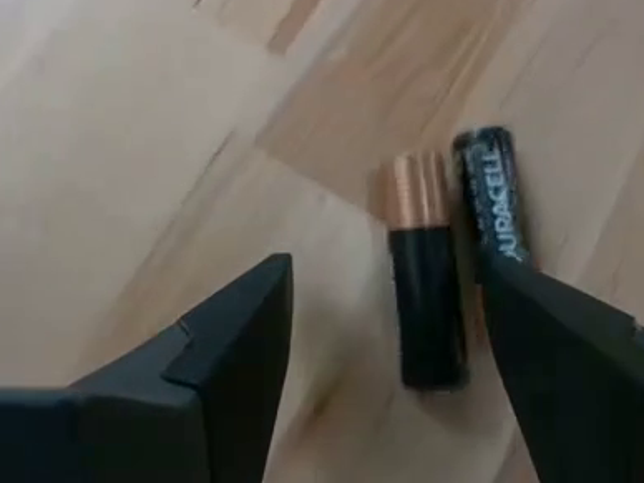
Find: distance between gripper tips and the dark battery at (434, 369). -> Approximately 0.019 meters.
